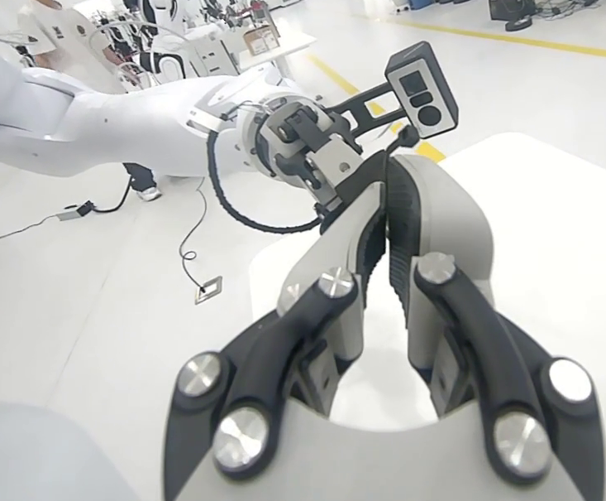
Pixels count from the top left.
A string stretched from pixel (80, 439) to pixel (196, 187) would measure 2592mm.
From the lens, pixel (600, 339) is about 351mm away.
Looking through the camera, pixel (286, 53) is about 2418mm away.
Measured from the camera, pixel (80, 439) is 361mm away.
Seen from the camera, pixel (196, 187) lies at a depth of 2815mm.
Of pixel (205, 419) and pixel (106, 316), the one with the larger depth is pixel (106, 316).
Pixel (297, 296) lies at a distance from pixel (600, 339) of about 415mm.
